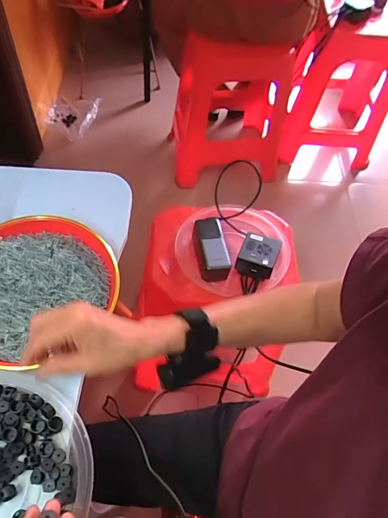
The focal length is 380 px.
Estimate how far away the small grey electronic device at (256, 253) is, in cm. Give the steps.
Endpoints: (264, 235), (249, 277)
Physical span ≈ 9.0 cm
Span in pixels = √((264 - 249)² + (277 - 235)²) = 45 px
Depth = focal length × physical span / span in pixels = 380 × 9.0 / 45 = 76.0 cm
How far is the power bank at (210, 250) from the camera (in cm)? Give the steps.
Endpoints: (204, 218), (219, 282)
Physical span ≈ 13.7 cm
Span in pixels = √((219 - 204)² + (282 - 218)²) = 66 px
Depth = focal length × physical span / span in pixels = 380 × 13.7 / 66 = 78.9 cm
